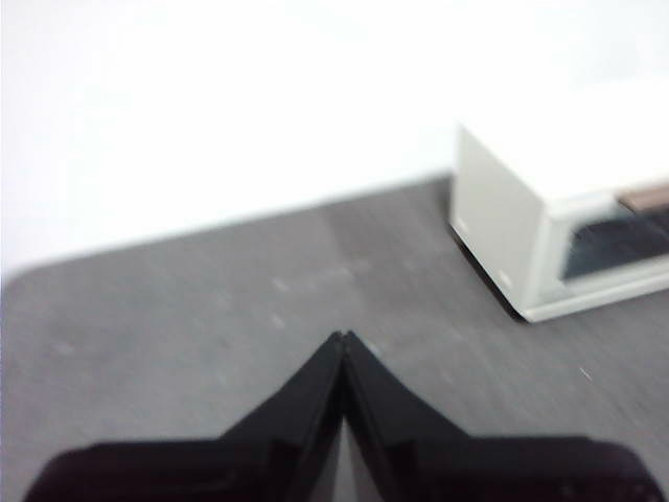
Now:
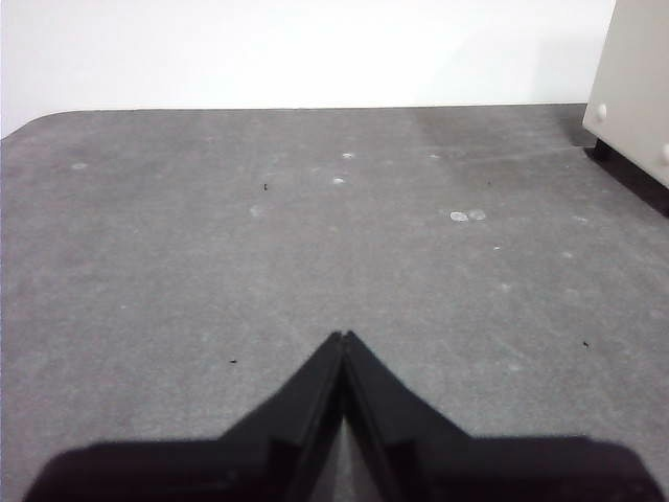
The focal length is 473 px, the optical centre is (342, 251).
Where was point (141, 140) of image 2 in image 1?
[105, 300]
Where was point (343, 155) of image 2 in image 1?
[276, 286]
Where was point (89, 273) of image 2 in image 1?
hidden
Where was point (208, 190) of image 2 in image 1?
[178, 357]
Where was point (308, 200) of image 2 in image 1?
[258, 352]
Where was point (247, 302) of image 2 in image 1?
hidden
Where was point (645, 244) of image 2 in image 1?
[497, 353]
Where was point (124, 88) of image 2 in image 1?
[73, 240]
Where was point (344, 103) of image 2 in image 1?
[267, 211]
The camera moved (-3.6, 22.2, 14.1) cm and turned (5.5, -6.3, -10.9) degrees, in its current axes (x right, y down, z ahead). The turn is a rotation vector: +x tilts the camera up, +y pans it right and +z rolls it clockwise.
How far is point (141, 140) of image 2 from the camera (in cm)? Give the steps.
Same point in image 1: (105, 300)
Lens distortion: small
With the camera's turn undone = (105, 300) rotated by (-5.5, 6.3, 10.9) degrees = (156, 303)
Parallax in y = 303 - 140 = 163 px
Pixels from centre = 303 - 251 = 52 px
Depth = (focal length * move down - pixels from centre * move ahead) / parallax = (473 * 22.2 - 52 * 14.1) / 163 = (10500.6 - 733.2) / 163 = 9767.4 / 163 = 59.9 cm
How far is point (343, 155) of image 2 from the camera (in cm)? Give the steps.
Same point in image 1: (276, 286)
Lens distortion: small
With the camera's turn undone = (276, 286) rotated by (-5.5, 6.3, 10.9) degrees = (318, 323)
Parallax in y = 323 - 155 = 168 px
Pixels from centre = 323 - 251 = 72 px
Depth = (focal length * move down - pixels from centre * move ahead) / parallax = (473 * 22.2 - 72 * 14.1) / 168 = (10500.6 - 1015.2) / 168 = 9485.4 / 168 = 56.5 cm
